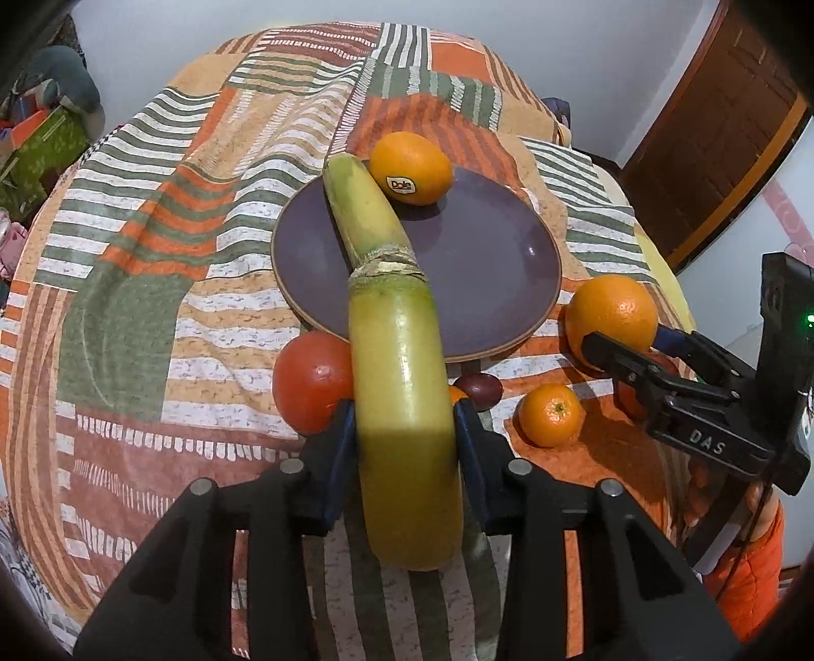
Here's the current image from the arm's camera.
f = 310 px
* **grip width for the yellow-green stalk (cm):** 3
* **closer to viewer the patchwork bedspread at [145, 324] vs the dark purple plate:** patchwork bedspread
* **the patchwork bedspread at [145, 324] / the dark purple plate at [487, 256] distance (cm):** 23
